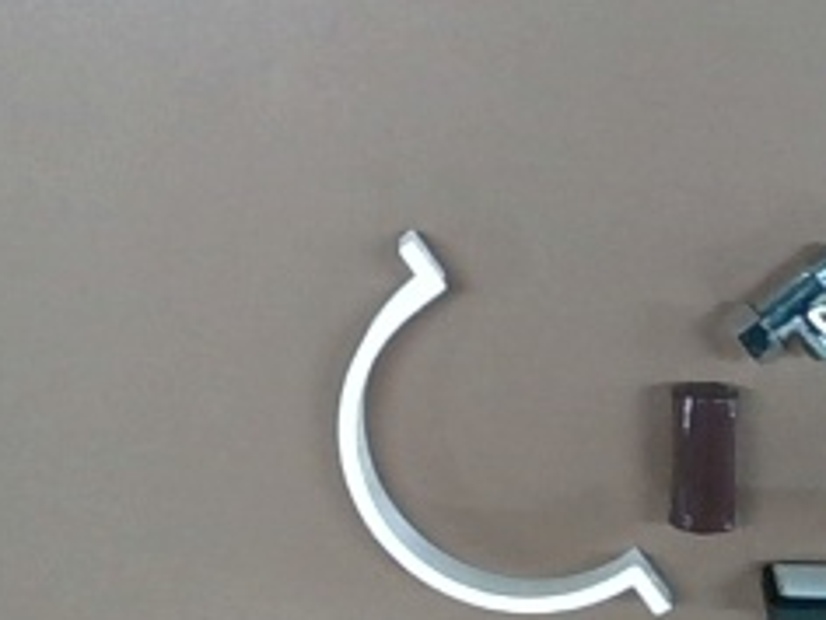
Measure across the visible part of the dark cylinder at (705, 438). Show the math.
True size: about 6.6 cm
Edges: (705, 383), (705, 534)
Size in pixels = 534 - 383 = 151 px
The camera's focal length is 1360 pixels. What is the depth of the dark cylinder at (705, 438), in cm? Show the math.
Depth = focal length * true size / size in pixels = 1360 * 6.6 / 151 = 59.4 cm
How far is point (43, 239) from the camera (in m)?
0.622
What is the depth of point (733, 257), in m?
0.591
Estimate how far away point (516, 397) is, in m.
0.611
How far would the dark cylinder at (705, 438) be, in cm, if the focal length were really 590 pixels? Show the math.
Depth = focal length * true size / size in pixels = 590 * 6.6 / 151 = 25.8 cm
